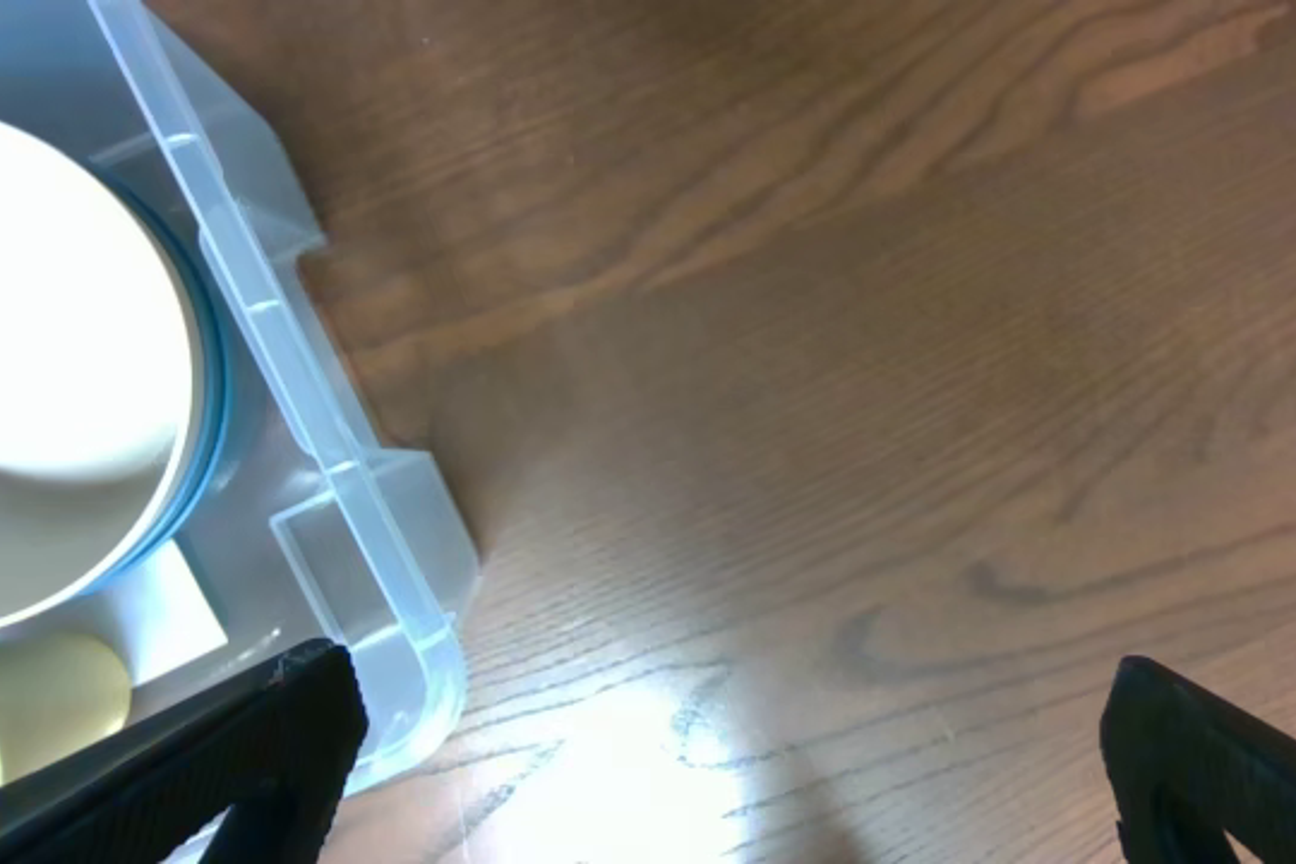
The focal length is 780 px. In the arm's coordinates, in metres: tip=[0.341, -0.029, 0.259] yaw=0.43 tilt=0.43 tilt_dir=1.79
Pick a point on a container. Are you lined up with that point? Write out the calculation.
Container: pixel (325, 543)
Going straight down, the gripper lands at: (669, 497)
Error right in the picture ~ -0.153 m
Error up in the picture ~ -0.019 m
Picture right, in the arm's axes = (cos(yaw), sin(yaw)) = (cos(0.43), sin(0.43)) = (0.909, 0.417)
Picture up, in the arm's axes = (-sin(yaw), cos(yaw)) = (-0.417, 0.909)
Move = error right * picture right + error up * picture up = -0.153 * (0.909, 0.417) + (-0.019) * (-0.417, 0.909) = (-0.131, -0.081) m
Target = tip + move = (0.341, -0.029) + (-0.131, -0.081) = (0.210, -0.110) m
Length of the move = sqrt((-0.131)**2 + (-0.081)**2) = 0.154 m
Lined up (within 0.02 m)? 0.154 >= 0.02, so no
